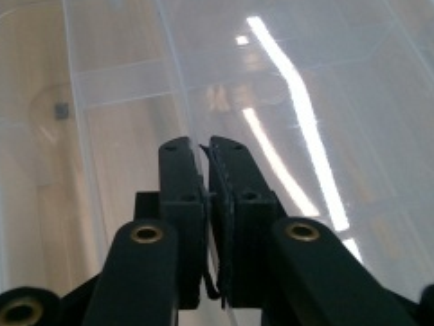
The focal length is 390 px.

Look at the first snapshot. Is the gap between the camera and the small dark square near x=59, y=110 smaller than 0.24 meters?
No
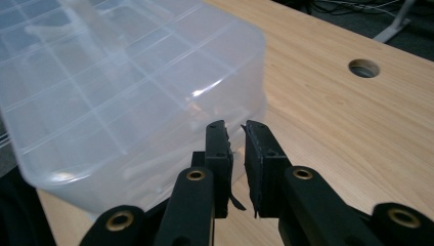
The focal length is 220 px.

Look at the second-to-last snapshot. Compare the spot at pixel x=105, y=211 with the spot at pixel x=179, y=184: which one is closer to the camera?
The spot at pixel x=179, y=184, it seems.
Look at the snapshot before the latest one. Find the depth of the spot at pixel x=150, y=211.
The camera is 0.086 meters from the spot at pixel x=150, y=211.
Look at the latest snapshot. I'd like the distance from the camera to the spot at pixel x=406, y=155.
0.287 meters or so.
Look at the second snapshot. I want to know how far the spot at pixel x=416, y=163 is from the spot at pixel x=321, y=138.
approx 0.114 meters
